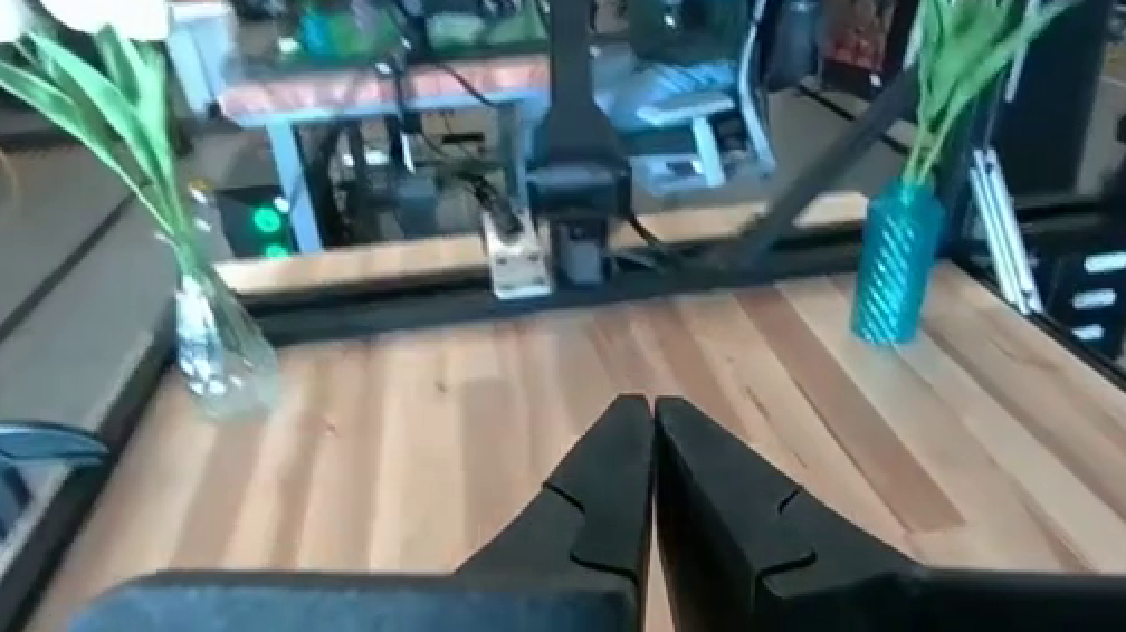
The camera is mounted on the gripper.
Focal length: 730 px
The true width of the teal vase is 5 cm.
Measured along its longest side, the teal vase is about 13 cm.
